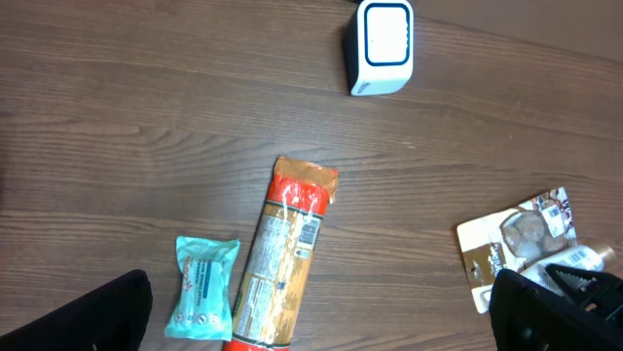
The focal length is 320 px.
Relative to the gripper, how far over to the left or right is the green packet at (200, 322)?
Close to 146 mm left.
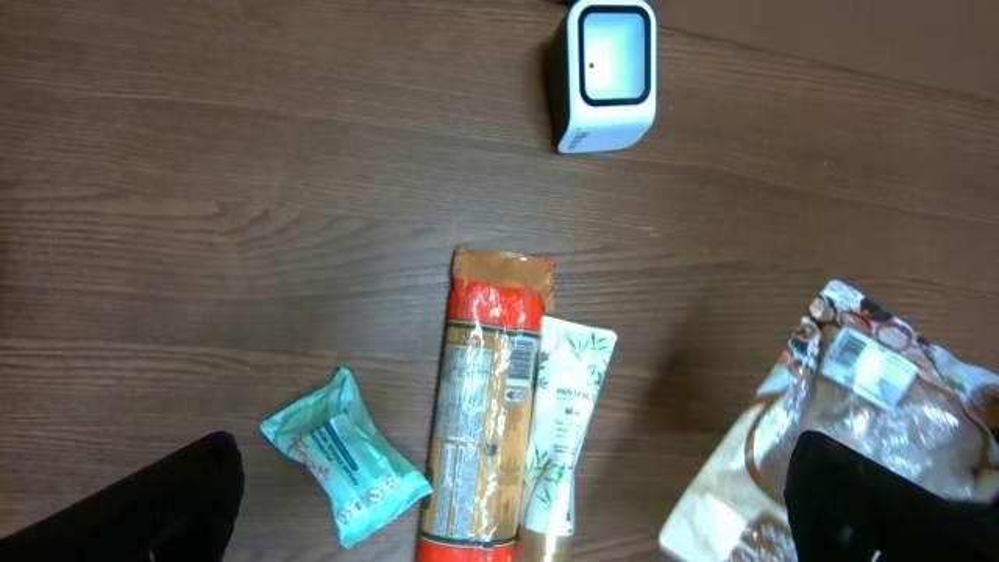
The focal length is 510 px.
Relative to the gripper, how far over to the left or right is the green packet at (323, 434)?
Close to 142 mm left.
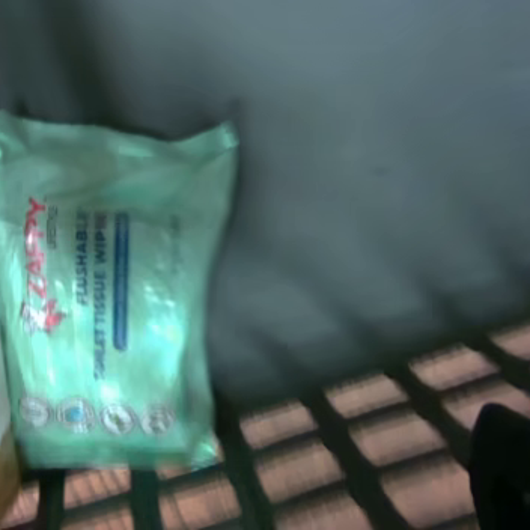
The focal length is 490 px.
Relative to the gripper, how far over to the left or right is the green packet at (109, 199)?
Close to 28 mm left.
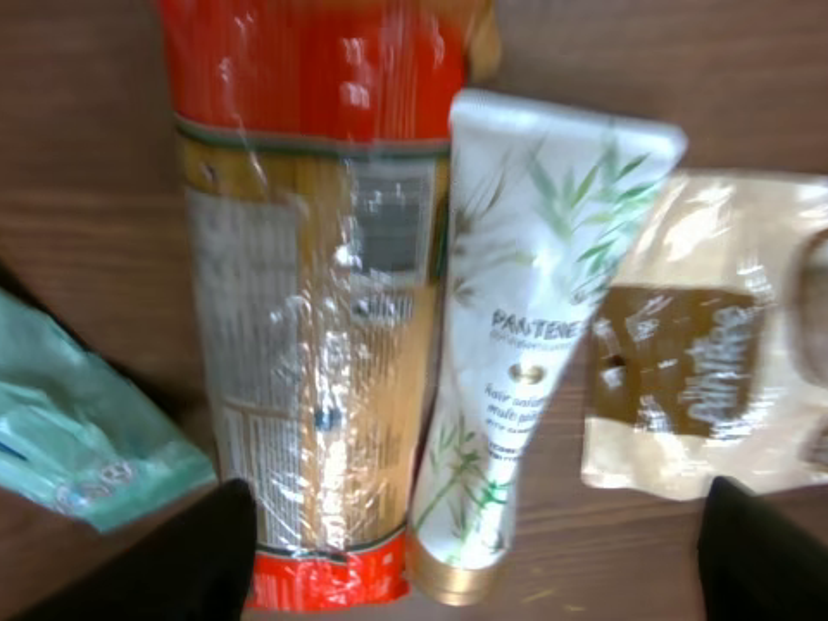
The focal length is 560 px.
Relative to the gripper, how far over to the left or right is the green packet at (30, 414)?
Close to 161 mm left.
